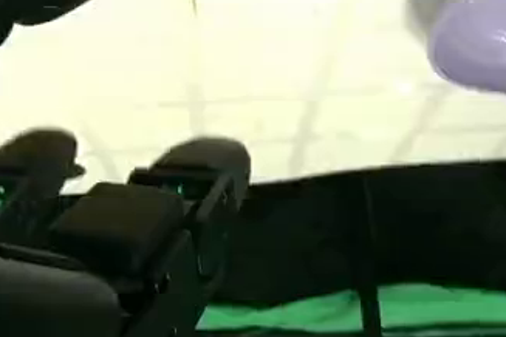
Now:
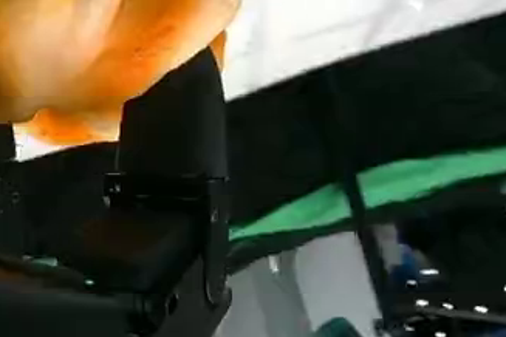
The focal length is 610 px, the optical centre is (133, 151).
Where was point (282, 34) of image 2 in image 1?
[325, 131]
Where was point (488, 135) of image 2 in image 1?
out of view
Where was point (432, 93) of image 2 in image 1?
[460, 228]
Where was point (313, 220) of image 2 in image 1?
[326, 323]
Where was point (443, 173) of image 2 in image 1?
[461, 308]
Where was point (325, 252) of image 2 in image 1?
out of view
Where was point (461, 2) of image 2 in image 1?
[483, 139]
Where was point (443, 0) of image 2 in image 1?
[466, 134]
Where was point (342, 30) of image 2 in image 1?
[377, 139]
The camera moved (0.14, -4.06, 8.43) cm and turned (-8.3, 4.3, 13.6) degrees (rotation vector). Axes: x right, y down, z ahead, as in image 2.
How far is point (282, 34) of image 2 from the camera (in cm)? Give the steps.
Match in image 1: (325, 131)
Lens distortion: small
With the camera's turn undone = (325, 131) rotated by (8.3, -4.3, -13.6) degrees = (259, 4)
Disparity in y = 4 - 34 = -30 px
Pixels from centre = 4 - 151 = -147 px
Depth = (focal length * move down - pixels from centre * move ahead) / disparity = (610 * (-4.06) - (-147) * 8.43) / (-30) = (-2476.6 - (-1239.21)) / (-30) = -1237.39 / (-30) = 41.2 cm
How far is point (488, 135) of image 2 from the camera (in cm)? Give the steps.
Match in image 1: out of view, so can't triangulate
Depth by eye ≈ 74.9 cm
